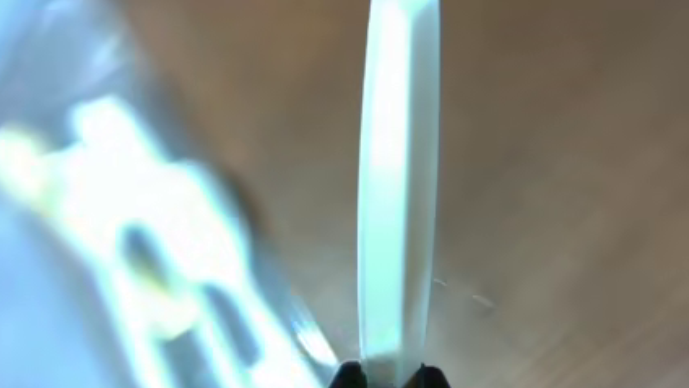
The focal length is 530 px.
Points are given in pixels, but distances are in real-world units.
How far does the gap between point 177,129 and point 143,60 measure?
0.126 feet

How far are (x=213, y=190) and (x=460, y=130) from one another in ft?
0.389

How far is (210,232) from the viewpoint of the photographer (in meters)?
0.246

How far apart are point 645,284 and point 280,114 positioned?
5.80 inches

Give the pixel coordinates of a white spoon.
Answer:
[402, 184]

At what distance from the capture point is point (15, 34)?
0.957 ft

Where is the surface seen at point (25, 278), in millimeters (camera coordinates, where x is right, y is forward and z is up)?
(-190, 332, -51)

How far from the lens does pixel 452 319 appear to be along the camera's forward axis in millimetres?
187

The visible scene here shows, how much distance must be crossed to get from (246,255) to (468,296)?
10.2 centimetres

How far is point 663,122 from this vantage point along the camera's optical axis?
14.5 centimetres

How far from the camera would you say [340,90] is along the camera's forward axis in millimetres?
202

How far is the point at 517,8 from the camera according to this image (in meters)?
0.164

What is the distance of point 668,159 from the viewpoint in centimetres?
14.5

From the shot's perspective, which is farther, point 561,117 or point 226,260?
point 226,260

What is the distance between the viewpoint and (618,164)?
0.152 m

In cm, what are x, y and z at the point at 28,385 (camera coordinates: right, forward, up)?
(-19.5, 34.3, -11.9)

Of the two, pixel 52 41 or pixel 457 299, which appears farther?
pixel 52 41

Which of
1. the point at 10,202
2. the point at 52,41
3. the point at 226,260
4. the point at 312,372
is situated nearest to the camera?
the point at 312,372
